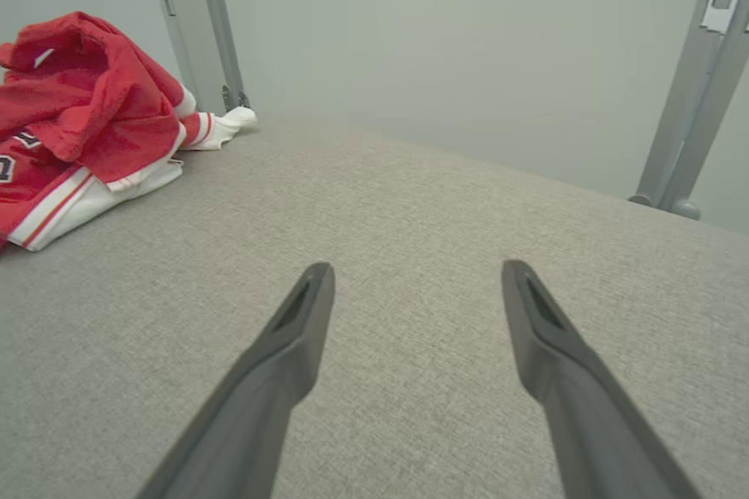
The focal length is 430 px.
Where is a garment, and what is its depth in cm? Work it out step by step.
Position in the image: (61, 130)
Edges: (7, 43), (95, 216)
Apparent span = sqrt((95 - 7)^2 + (216 - 43)^2) = 194 px
Physical span ≈ 15.0 cm
Distance = focal length * physical span / apparent span = 430 * 15.0 / 194 = 33.2 cm
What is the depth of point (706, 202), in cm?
60.1
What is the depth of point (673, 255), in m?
0.29
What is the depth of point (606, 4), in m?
0.55
